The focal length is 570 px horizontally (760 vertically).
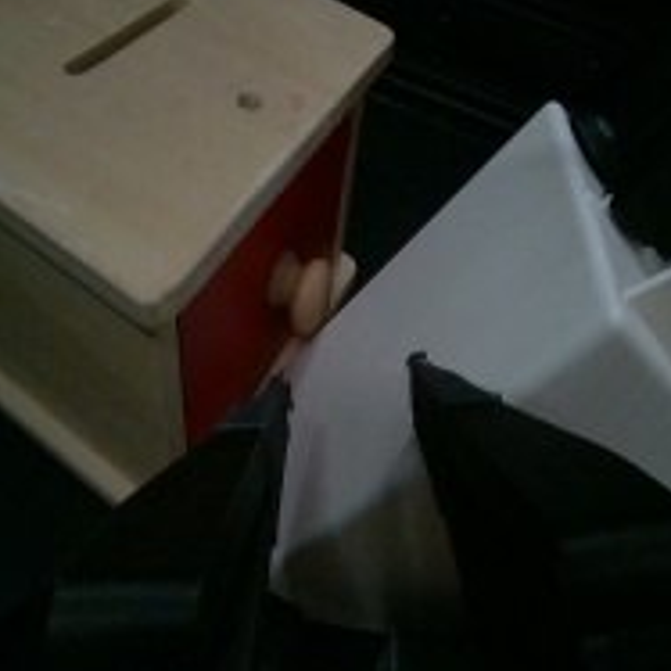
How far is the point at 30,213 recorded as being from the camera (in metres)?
0.158

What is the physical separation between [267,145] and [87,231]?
0.201 ft

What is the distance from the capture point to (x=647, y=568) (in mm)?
72

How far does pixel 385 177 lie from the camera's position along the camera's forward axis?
0.370m

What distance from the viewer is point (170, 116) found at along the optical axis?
18.8 cm

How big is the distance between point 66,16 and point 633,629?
0.751ft

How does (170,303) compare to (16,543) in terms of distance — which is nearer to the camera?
(170,303)

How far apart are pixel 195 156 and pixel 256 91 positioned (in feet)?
0.119

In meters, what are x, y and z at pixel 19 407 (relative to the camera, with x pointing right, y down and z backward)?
(-0.136, 0.023, -0.243)

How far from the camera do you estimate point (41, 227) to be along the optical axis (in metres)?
0.156

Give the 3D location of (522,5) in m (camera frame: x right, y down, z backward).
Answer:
(0.172, -0.229, -0.508)

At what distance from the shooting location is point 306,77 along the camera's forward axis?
8.30 inches

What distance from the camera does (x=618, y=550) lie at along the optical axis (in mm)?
72

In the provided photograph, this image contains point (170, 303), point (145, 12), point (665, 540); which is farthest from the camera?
point (145, 12)

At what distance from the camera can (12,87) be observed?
184mm

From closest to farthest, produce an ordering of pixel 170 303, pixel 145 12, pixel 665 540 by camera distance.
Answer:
pixel 665 540 < pixel 170 303 < pixel 145 12

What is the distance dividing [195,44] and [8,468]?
0.503 feet

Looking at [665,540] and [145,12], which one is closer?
[665,540]

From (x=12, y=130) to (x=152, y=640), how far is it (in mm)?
150

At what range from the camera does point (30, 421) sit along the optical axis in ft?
0.789

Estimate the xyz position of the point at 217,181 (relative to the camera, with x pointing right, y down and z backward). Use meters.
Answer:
(-0.037, -0.036, -0.176)
